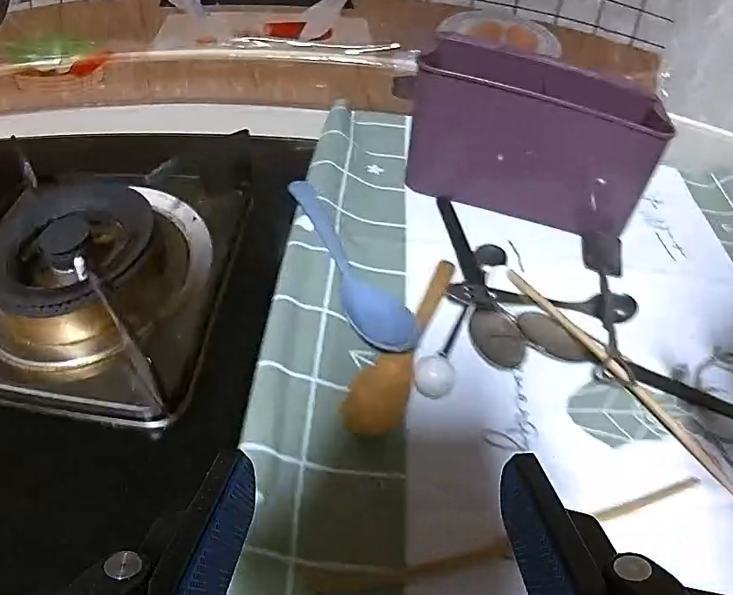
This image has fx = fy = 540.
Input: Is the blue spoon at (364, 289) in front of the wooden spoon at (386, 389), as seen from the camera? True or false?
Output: false
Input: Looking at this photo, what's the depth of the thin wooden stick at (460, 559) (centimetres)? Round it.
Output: approximately 21 centimetres
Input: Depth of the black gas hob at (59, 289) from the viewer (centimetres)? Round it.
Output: approximately 26 centimetres
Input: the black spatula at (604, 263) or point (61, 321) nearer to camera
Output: point (61, 321)
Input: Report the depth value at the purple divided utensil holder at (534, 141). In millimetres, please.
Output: approximately 350 millimetres
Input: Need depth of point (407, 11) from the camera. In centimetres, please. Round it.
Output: approximately 44 centimetres
